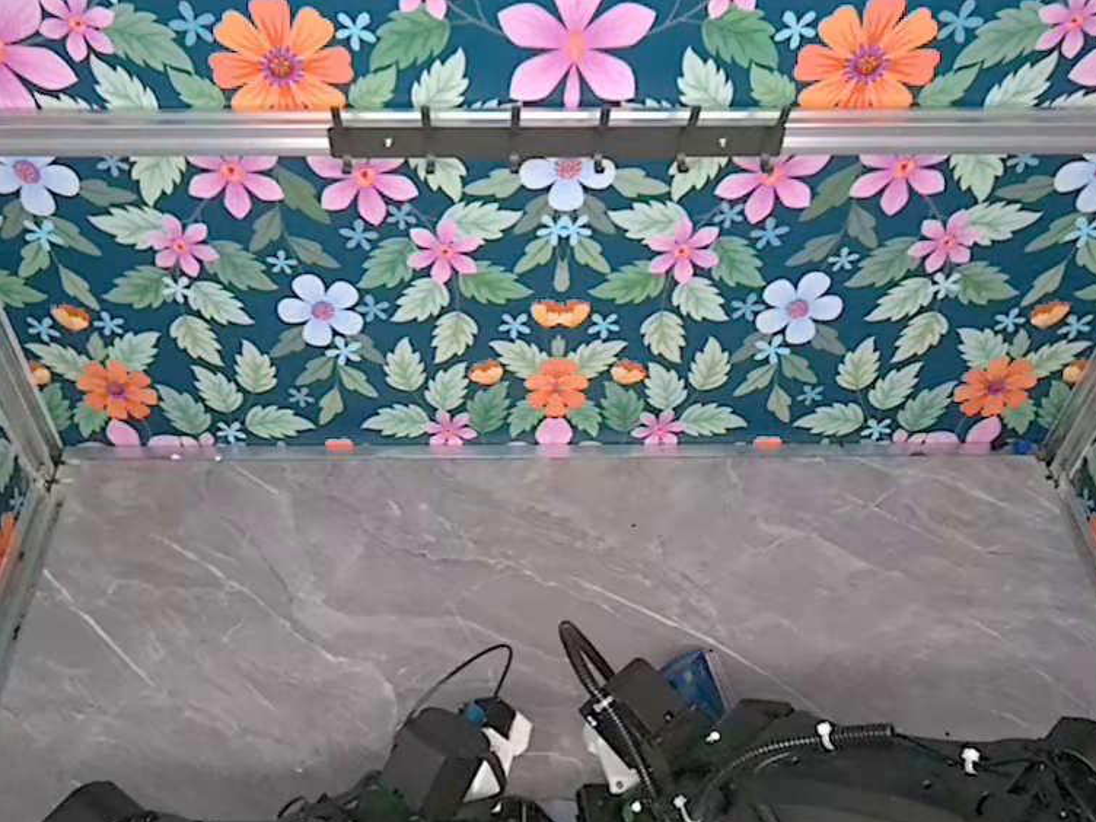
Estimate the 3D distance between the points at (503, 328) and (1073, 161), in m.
0.56
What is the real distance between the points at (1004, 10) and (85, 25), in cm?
76.1
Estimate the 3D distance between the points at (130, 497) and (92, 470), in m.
0.08
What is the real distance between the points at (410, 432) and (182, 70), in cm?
46.5
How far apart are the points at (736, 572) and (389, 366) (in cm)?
43.8
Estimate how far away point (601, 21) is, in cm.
88.2
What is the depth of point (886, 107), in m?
0.95
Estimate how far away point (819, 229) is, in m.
1.05
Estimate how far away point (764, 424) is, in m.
1.25
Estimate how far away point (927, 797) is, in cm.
55.1
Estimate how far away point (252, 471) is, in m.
1.23
